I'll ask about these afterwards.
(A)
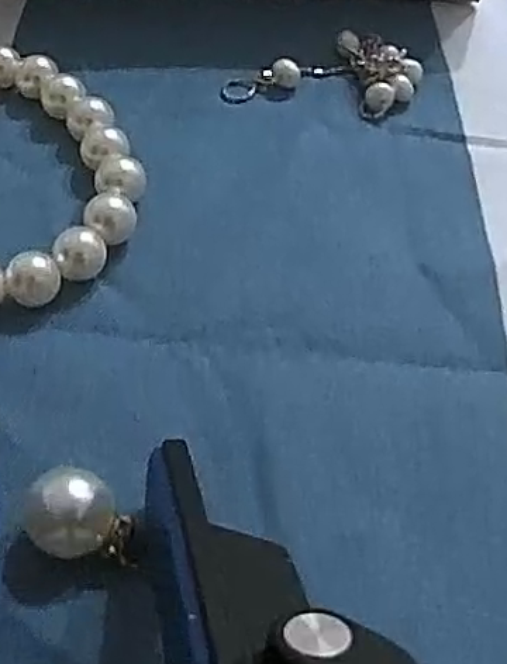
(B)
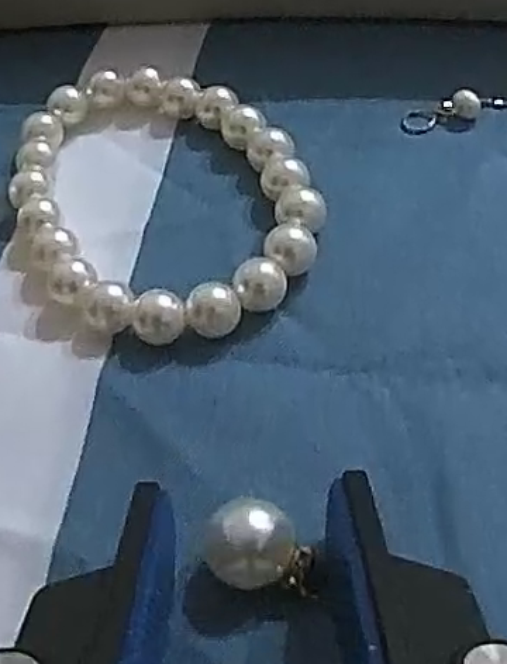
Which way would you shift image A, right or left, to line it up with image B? right
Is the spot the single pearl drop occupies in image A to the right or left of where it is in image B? left
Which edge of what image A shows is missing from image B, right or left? right
